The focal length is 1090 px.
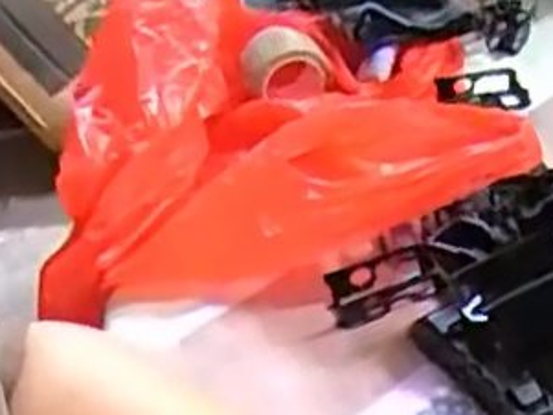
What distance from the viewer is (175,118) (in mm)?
446

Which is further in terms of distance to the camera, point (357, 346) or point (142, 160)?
point (142, 160)

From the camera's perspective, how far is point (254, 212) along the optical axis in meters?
0.392

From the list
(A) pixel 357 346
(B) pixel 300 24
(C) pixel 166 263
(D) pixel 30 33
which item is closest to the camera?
(A) pixel 357 346

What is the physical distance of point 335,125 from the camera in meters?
0.426

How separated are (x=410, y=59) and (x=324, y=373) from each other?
186mm

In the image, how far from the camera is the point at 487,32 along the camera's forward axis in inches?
20.18

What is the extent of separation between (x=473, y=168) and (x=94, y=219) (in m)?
0.152

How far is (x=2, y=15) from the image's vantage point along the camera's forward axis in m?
2.140

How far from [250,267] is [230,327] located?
2.4 cm

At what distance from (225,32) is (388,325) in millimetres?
178

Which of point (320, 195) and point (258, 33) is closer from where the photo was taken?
point (320, 195)

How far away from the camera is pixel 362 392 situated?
0.350m

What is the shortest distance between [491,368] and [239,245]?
10.7 cm

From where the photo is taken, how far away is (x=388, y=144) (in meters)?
0.419

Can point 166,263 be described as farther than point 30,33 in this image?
No

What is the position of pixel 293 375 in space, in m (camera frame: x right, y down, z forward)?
(0.006, 0.055, 0.361)

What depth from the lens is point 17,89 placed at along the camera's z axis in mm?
2088

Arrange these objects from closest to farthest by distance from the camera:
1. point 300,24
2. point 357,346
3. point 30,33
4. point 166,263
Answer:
point 357,346 → point 166,263 → point 300,24 → point 30,33

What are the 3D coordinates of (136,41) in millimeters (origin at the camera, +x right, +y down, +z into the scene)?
(-59, -71, 466)

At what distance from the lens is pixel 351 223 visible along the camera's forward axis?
1.239 ft

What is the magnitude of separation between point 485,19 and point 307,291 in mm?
196

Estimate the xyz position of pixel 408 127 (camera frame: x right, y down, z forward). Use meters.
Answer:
(0.051, -0.031, 0.414)
